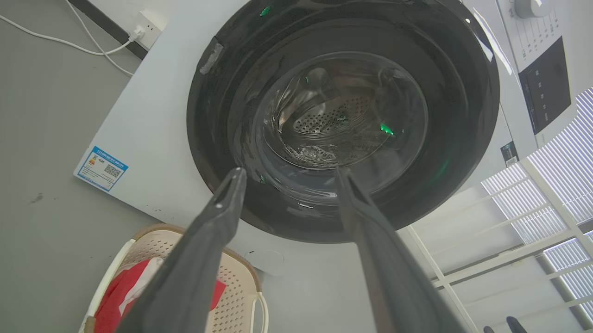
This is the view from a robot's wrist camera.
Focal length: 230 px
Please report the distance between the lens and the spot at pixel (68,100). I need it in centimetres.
58.2
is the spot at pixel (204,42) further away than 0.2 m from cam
yes
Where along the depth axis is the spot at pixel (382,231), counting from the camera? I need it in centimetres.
7.1
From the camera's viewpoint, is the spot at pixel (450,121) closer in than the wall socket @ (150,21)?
yes
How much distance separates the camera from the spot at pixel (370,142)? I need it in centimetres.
46.3
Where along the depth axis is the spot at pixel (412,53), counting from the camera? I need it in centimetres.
31.3
